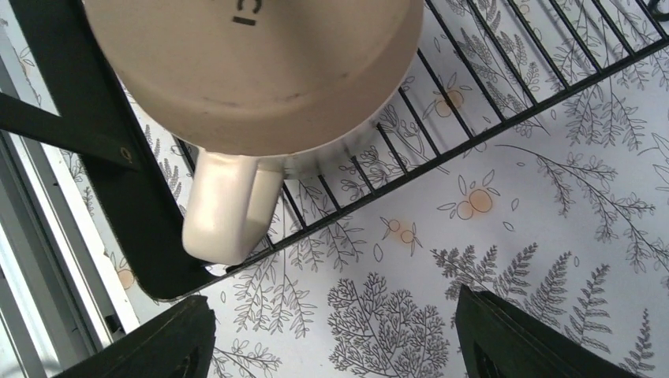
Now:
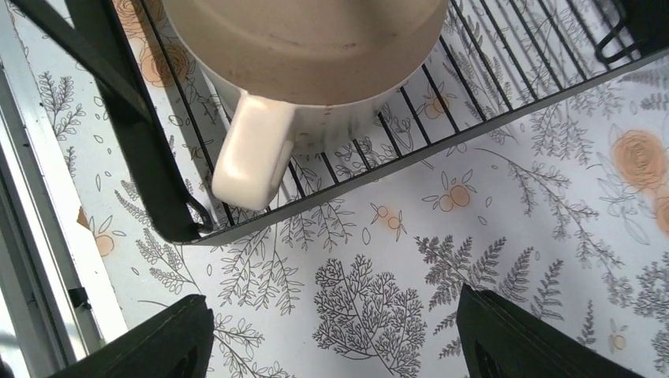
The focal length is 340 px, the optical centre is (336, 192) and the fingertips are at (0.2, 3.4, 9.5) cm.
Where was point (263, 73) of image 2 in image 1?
[210, 134]
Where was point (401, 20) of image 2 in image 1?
[350, 58]
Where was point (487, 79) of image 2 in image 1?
[506, 64]
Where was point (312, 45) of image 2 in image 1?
[250, 102]
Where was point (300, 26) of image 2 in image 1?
[235, 83]
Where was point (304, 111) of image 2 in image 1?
[268, 160]
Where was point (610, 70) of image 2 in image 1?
[664, 37]
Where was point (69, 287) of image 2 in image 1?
[106, 314]
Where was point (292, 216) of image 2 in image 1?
[298, 240]
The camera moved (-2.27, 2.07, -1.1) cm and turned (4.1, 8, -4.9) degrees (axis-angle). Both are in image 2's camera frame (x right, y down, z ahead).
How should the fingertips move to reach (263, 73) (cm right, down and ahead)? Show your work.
In image 1: (210, 134)
Lens distortion: small
Corrected for the turn = (210, 134) rotated by (-4.1, -8, 4.9) degrees = (159, 143)
Parallax in x = 159 - 263 = -104 px
Pixels from centre = 159 - 336 = -177 px
Depth = (focal length * move right - pixels from centre * move ahead) / parallax = (340 * (-2.27) - (-177) * (-1.1)) / (-104) = (-771.8 - 194.7) / (-104) = -966.5 / (-104) = 9.3 cm
Right of the camera = (x - centre x) * depth / focal length = (263 - 336) * 9.3 / 340 = -2.0 cm
Down from the camera = (y - centre y) * depth / focal length = (73 - 192) * 9.3 / 340 = -3.3 cm
Offset = (right, down, depth) - fingertips = (-2.0, -3.3, 9.3) - (0.2, 3.4, 9.5) = (-2.2, -6.7, -0.2) cm
Would closing now pinch that exact spot? no
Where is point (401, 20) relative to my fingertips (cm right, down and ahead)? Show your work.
In image 1: (350, 58)
Lens distortion: small
Corrected for the turn = (350, 58) rotated by (-4.1, -8, 4.9) degrees = (313, 85)
Parallax in x = 313 - 401 = -88 px
Pixels from centre = 313 - 336 = -23 px
Depth = (focal length * move right - pixels from centre * move ahead) / parallax = (340 * (-2.27) - (-23) * (-1.1)) / (-88) = (-771.8 - 25.3) / (-88) = -797.1 / (-88) = 9.1 cm
Right of the camera = (x - centre x) * depth / focal length = (401 - 336) * 9.1 / 340 = 1.7 cm
Down from the camera = (y - centre y) * depth / focal length = (20 - 192) * 9.1 / 340 = -4.6 cm
Offset = (right, down, depth) - fingertips = (1.7, -4.6, 9.1) - (0.2, 3.4, 9.5) = (1.5, -8.0, -0.4) cm
Would closing now pinch that exact spot? no
